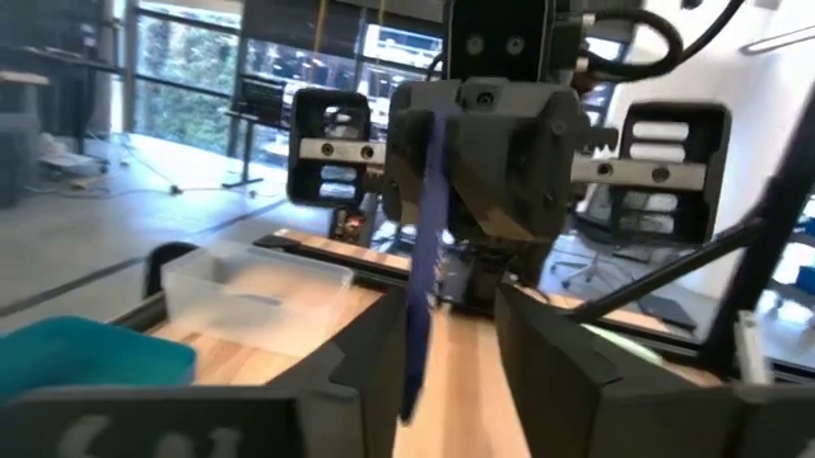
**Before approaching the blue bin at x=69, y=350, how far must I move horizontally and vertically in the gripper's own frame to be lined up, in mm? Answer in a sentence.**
Aligning the claw with the blue bin at x=69, y=350 in the gripper's own frame takes 271 millimetres left and 134 millimetres down.

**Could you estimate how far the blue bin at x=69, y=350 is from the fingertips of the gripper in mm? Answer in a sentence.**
The gap between the jaw tips and the blue bin at x=69, y=350 is about 343 millimetres.

